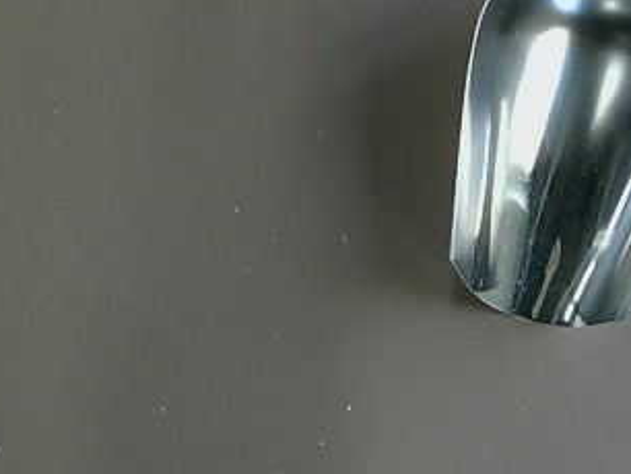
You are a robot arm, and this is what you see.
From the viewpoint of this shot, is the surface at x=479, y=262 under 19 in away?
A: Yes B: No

A

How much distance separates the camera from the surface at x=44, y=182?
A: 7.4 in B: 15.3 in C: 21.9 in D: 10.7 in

B

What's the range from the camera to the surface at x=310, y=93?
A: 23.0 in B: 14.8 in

B

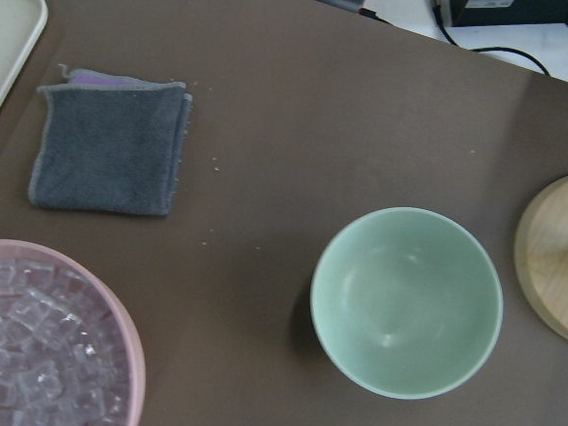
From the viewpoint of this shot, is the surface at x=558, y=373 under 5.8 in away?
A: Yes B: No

B

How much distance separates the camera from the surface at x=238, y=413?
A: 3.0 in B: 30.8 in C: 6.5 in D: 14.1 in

D

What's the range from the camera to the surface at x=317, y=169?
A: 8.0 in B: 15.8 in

B

